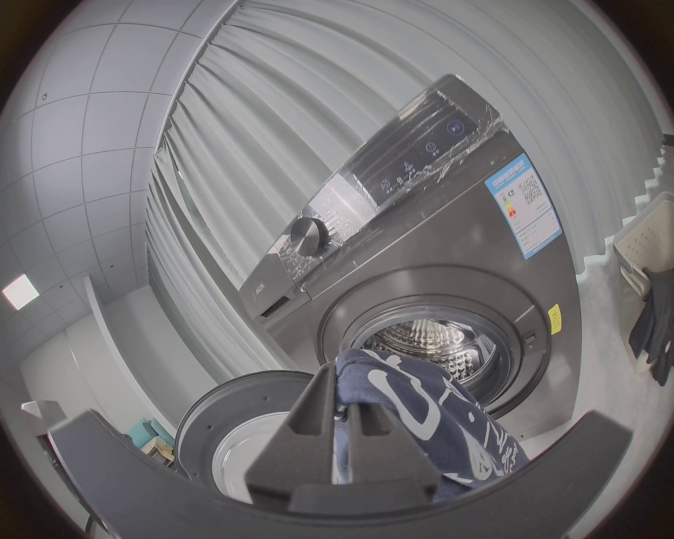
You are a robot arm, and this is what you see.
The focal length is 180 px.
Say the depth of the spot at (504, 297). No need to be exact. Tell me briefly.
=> Close to 20 centimeters.
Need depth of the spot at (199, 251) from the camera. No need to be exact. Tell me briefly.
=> Approximately 128 centimeters.
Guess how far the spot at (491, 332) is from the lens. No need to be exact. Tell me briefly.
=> Roughly 22 centimeters from the viewpoint.
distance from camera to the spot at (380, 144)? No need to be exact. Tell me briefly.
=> Somewhere near 20 centimeters.
